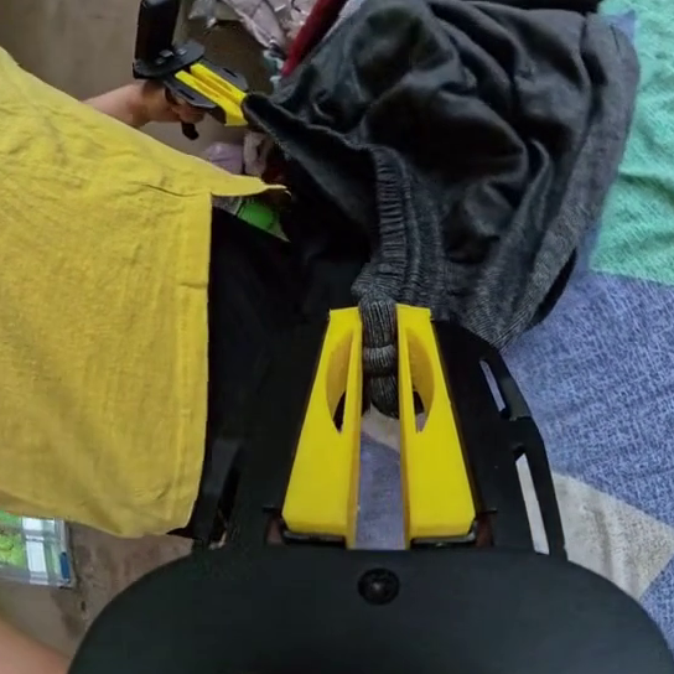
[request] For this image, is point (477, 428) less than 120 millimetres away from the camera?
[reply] yes
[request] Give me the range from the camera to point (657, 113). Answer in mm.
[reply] 119 millimetres
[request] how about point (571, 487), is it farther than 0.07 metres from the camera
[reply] yes
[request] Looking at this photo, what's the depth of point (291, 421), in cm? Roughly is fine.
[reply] 8 centimetres
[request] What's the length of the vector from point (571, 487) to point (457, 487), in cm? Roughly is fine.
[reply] 14 centimetres
